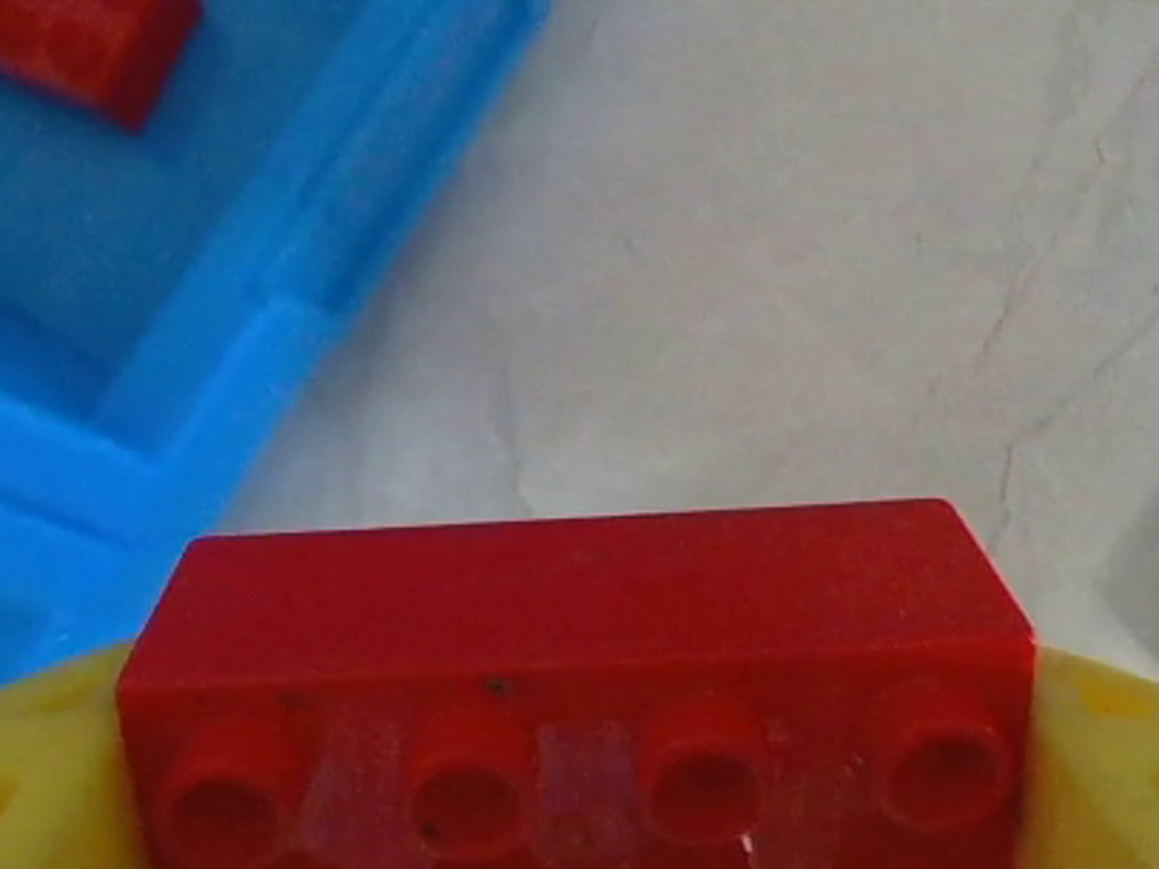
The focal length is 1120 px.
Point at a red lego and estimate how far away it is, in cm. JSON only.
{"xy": [696, 745], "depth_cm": 7.1}
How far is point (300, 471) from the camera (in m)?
0.213
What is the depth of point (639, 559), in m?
0.085
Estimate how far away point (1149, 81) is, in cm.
21.9
